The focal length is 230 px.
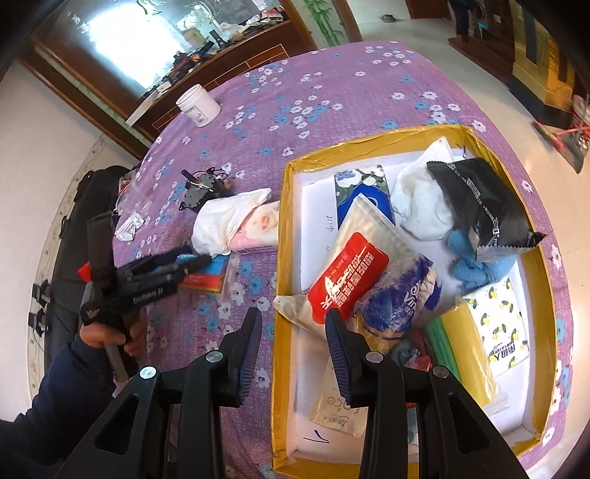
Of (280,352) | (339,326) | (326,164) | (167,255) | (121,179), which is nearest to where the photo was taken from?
(339,326)

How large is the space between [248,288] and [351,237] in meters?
0.14

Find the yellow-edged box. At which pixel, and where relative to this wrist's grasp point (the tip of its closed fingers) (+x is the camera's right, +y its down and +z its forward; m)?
(284, 236), offset (-0.008, -0.053, 0.086)

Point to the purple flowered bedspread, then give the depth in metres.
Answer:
[332, 74], 0.378 metres

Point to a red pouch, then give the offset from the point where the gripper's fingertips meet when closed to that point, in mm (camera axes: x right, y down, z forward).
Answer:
(347,273), offset (42, -22, 43)

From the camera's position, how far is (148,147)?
4.749ft

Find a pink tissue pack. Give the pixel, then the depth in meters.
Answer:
(258,228), 0.248 meters

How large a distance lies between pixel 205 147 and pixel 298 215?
0.35m

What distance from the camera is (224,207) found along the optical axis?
0.26 meters

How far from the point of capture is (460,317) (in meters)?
0.12

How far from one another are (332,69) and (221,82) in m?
0.87

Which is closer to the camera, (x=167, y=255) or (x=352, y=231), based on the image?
(x=352, y=231)

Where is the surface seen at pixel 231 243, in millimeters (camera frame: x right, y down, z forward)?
(-71, -13, 260)

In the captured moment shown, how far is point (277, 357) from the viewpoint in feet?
0.56

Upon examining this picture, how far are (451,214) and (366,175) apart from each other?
0.09 m

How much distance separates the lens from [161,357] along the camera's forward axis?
273 mm

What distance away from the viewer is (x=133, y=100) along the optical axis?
1.04 meters

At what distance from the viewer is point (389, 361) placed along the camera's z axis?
0.238 feet

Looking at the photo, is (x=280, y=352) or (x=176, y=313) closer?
(x=280, y=352)

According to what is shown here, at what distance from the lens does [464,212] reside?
12.6 cm

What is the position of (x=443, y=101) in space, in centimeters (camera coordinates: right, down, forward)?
(23.3, -23.6, 22.9)
